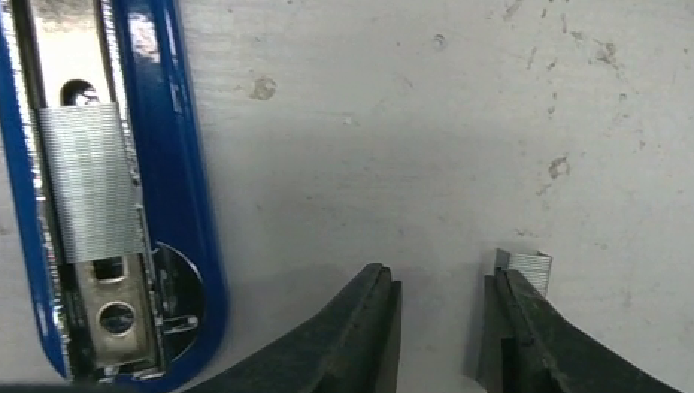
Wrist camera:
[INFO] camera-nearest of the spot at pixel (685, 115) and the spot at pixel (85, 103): spot at pixel (85, 103)
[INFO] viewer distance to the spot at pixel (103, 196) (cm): 11.7
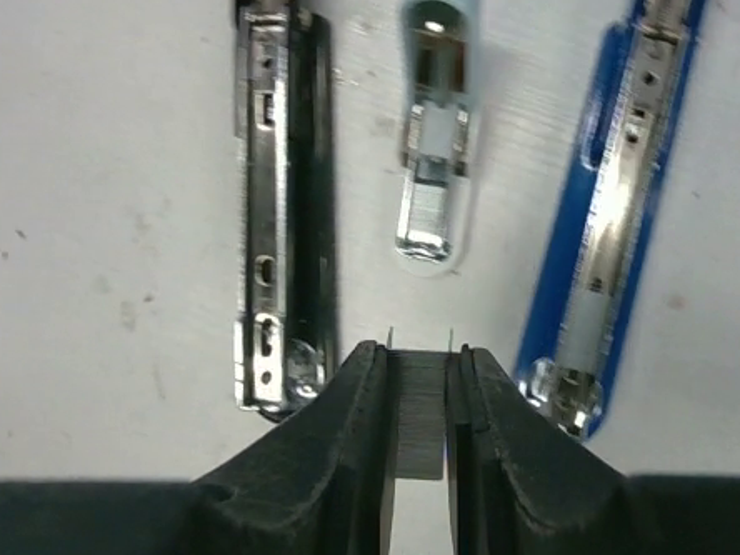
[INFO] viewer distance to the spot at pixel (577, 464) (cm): 8.3
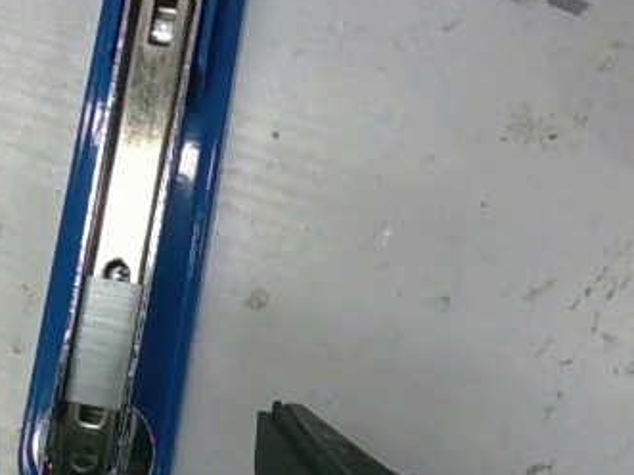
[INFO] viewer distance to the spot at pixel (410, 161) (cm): 20.6
